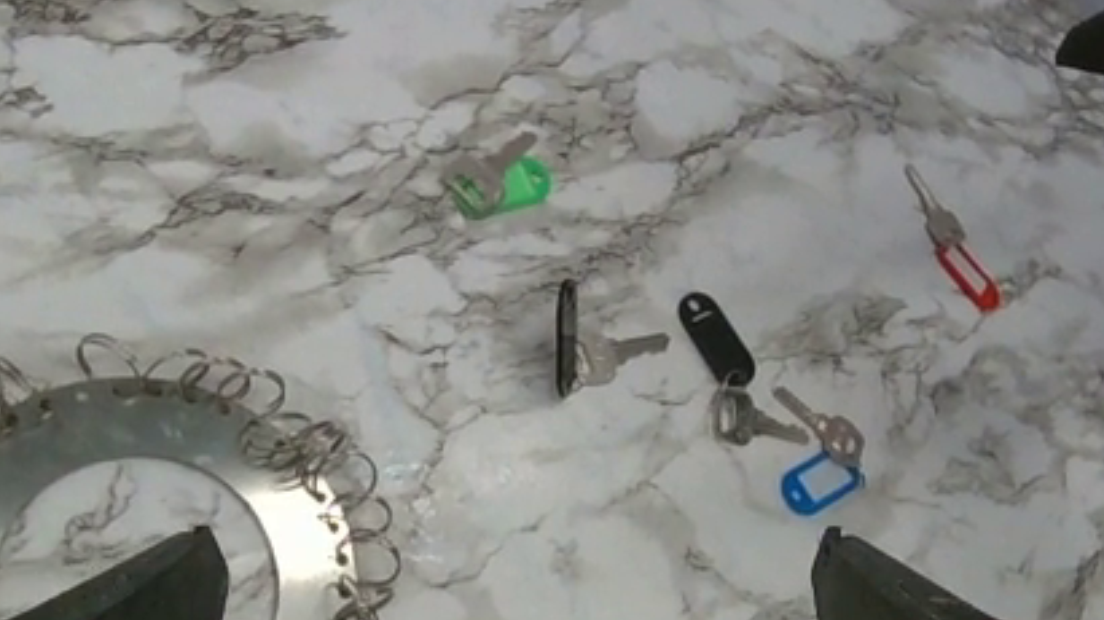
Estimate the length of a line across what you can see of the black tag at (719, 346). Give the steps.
Actual size ≈ 4.8 cm
Edges: (685, 295), (745, 385)
Size in pixels = √((745 - 685)² + (385 - 295)²) = 108 px
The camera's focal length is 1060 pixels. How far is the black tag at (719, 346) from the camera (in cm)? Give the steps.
Depth = focal length · actual size / size in pixels = 1060 · 4.8 / 108 = 47.1 cm
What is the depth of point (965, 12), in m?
0.661
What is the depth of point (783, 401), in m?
0.484
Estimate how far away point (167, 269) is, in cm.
36.9
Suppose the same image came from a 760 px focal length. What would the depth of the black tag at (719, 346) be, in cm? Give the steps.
Depth = focal length · actual size / size in pixels = 760 · 4.8 / 108 = 33.8 cm
